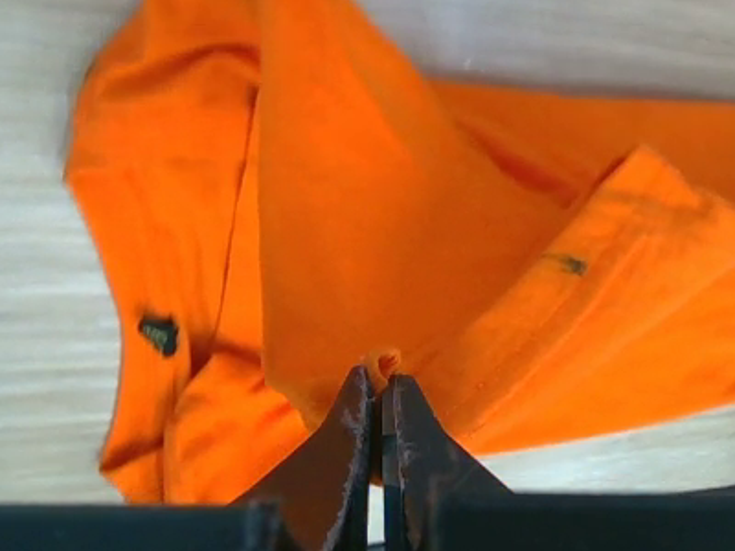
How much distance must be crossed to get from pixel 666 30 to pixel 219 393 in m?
0.26

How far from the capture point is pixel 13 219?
27.3cm

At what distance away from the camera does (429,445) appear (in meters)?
0.10

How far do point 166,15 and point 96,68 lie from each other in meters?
0.03

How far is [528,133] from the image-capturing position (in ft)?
1.02

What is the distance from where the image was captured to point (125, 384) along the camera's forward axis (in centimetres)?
31.2

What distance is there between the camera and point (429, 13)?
11.29 inches

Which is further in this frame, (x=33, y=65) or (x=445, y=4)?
(x=445, y=4)

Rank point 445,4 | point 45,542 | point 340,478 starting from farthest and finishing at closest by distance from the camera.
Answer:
point 445,4, point 340,478, point 45,542

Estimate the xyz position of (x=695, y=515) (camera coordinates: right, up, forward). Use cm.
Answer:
(1.6, -1.1, 3.3)

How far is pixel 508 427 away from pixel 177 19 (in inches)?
10.14

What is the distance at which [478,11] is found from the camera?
0.29 meters

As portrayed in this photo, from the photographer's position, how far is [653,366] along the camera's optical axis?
1.346 ft

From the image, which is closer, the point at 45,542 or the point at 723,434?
the point at 45,542

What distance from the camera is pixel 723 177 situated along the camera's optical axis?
0.35 meters

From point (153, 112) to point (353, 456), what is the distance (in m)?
0.20

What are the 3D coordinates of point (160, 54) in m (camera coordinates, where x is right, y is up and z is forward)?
(-0.071, 0.076, 0.254)
